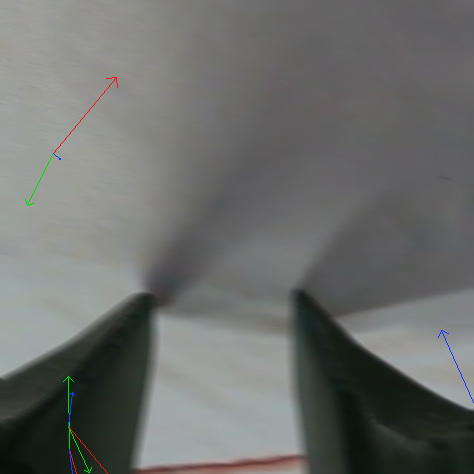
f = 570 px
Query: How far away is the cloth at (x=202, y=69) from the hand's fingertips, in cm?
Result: 6.9
